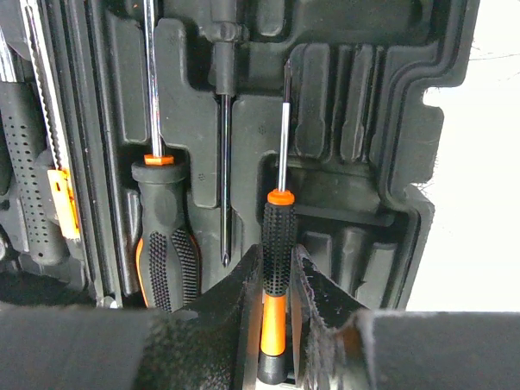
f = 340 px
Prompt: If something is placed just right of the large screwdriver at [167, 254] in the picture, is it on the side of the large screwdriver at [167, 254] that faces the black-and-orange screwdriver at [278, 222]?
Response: Yes.

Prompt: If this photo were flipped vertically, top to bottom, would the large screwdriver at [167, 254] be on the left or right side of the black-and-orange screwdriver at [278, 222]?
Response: Left.

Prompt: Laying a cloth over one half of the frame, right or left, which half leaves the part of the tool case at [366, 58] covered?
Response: Right.

